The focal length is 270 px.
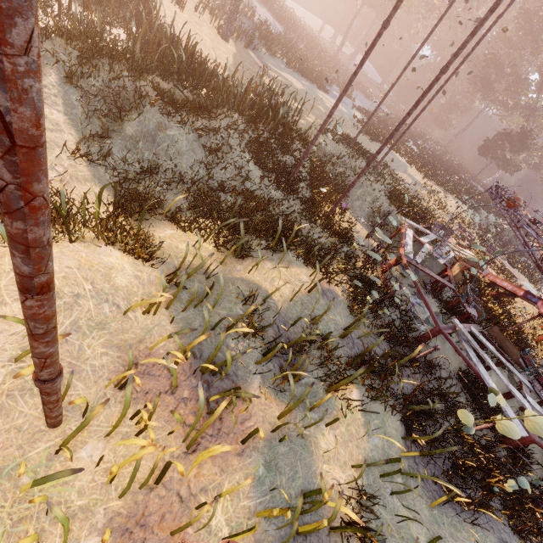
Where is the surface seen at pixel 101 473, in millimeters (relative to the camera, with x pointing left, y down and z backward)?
(2028, 2412, -3236)

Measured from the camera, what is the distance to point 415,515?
17.2ft

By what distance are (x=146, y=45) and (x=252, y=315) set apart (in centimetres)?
1139

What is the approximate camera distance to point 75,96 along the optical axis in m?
7.04

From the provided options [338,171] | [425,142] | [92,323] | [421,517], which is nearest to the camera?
[92,323]

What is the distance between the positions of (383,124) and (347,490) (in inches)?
1554

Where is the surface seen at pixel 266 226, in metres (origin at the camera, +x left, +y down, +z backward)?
(0.15, -1.38, -8.44)

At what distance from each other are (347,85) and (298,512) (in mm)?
10575

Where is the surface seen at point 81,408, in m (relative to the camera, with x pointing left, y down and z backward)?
(2.49, 1.79, -3.54)

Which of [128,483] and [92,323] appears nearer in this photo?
[128,483]

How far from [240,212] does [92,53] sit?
5.84 meters

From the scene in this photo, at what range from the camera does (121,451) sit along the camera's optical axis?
3520mm

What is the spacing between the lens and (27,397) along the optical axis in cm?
327

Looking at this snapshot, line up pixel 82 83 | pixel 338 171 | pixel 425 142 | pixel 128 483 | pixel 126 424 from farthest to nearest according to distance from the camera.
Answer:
pixel 425 142 > pixel 338 171 > pixel 82 83 > pixel 126 424 > pixel 128 483

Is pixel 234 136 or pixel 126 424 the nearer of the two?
pixel 126 424

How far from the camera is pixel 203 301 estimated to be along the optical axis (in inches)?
225

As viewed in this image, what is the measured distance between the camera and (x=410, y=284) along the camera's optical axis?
11.7 meters

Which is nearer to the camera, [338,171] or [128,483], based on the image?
[128,483]

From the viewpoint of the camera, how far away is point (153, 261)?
5480mm

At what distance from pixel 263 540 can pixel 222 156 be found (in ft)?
29.7

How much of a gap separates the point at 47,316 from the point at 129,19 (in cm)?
1479

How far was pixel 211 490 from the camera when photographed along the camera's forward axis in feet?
12.3

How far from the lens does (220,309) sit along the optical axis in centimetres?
583
